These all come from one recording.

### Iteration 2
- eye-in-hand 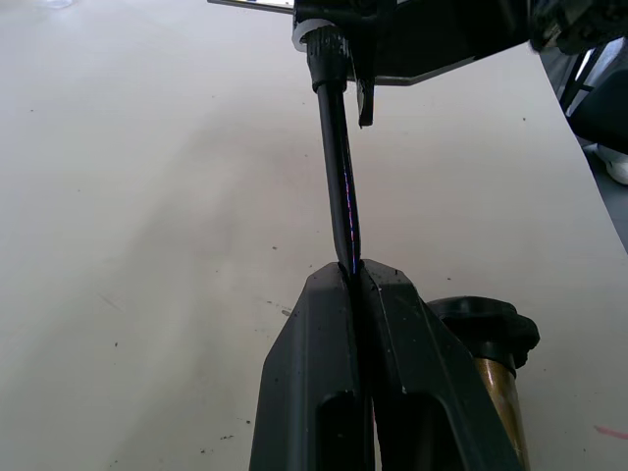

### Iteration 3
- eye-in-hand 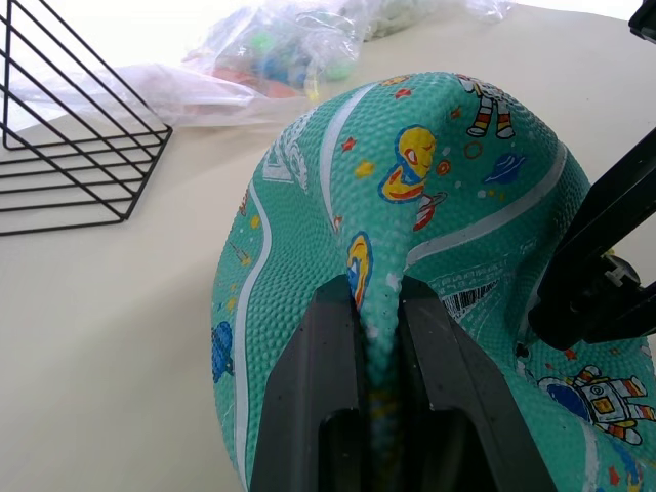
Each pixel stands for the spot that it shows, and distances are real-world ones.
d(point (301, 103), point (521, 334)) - 34.7 cm
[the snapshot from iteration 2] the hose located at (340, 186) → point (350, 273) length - 2.4 cm
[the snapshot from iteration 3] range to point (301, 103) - 41.8 cm
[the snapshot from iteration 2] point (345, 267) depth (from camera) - 9.8 cm
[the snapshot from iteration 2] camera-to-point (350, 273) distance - 9.8 cm
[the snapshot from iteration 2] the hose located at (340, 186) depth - 10.4 cm
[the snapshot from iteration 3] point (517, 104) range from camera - 11.6 cm
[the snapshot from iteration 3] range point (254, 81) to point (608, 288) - 42.6 cm
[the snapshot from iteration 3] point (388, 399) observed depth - 6.8 cm
